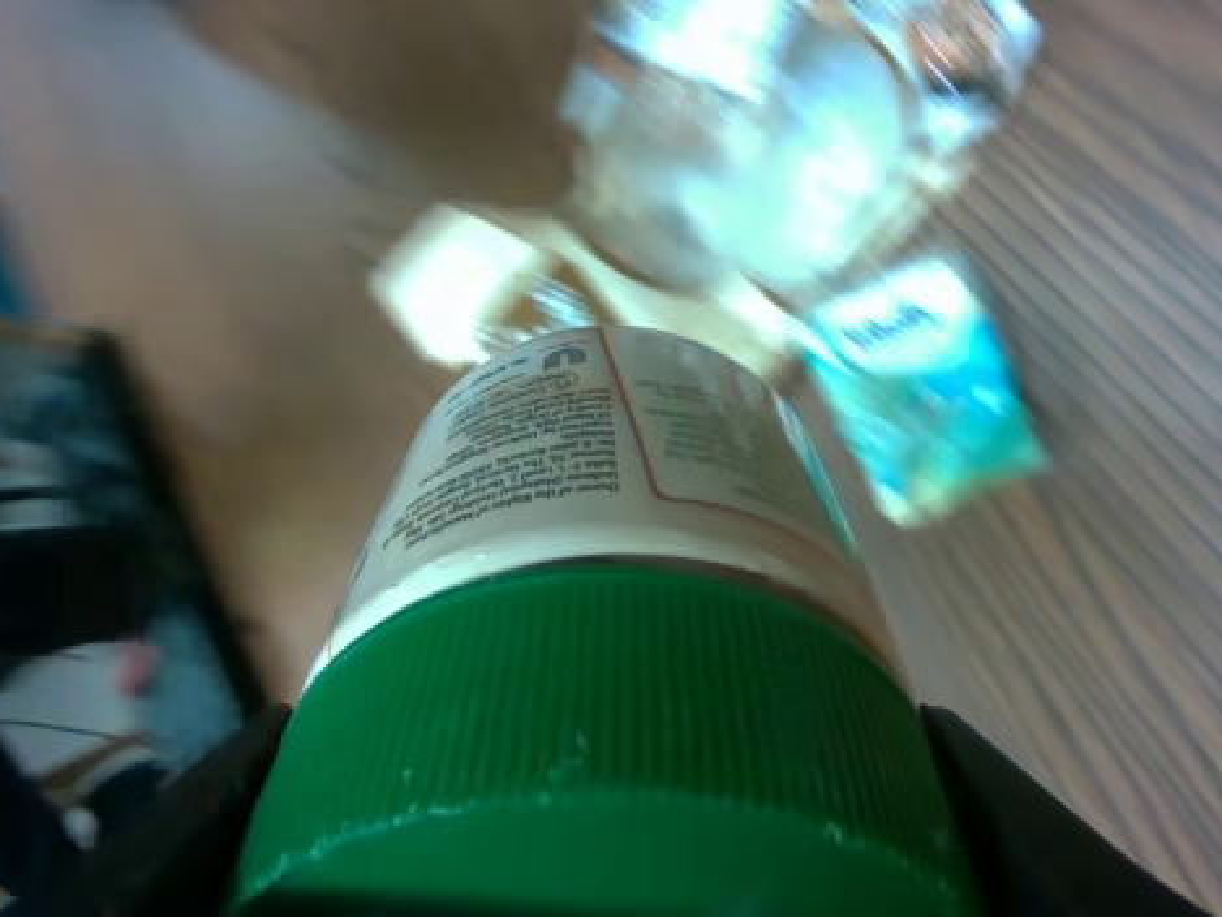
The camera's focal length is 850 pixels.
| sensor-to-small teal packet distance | 25.4 cm |
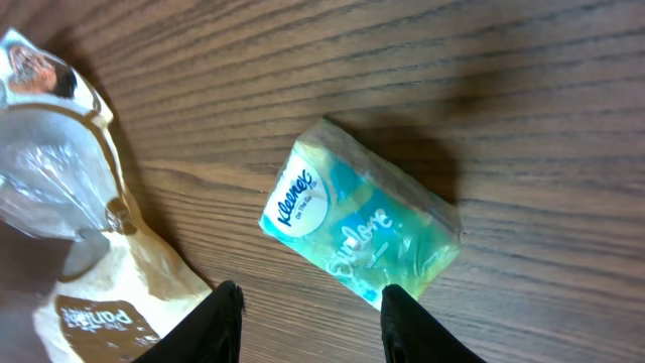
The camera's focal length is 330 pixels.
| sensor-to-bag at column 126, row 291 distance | 19.4 cm |
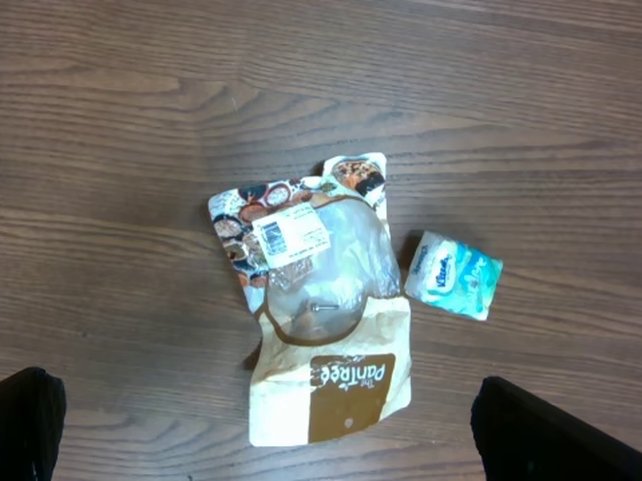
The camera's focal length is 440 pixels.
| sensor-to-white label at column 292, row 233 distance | 31.7 cm |
